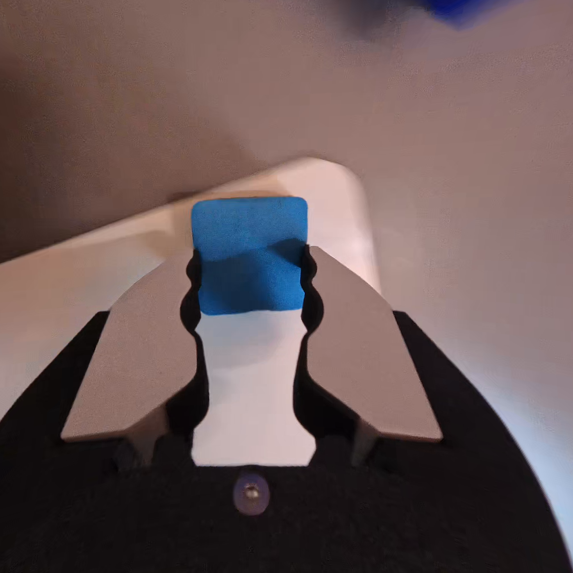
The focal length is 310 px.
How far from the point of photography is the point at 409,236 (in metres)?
0.170

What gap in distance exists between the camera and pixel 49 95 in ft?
0.395

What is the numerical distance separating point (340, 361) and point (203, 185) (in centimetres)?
10.5

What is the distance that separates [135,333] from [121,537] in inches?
1.85

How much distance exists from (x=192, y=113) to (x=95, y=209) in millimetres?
63

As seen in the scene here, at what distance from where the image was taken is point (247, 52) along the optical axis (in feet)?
0.431

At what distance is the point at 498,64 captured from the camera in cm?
15.4

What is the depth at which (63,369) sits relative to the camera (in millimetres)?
70

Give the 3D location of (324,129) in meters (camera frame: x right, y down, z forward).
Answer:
(0.017, -0.074, 0.147)

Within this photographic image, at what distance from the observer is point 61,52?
0.117 metres

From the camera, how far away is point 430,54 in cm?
14.7

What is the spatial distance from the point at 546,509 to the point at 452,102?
161 mm

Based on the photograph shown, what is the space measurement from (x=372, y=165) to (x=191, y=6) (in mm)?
105

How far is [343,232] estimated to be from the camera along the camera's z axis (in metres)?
0.162

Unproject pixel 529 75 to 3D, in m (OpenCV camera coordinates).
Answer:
(0.113, -0.101, 0.158)

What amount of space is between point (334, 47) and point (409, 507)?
0.165 m

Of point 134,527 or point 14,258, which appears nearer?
point 134,527

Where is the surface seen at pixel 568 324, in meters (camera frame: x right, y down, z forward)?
(0.160, 0.021, 0.203)

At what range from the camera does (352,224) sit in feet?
0.532

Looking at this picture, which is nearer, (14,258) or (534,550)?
(534,550)
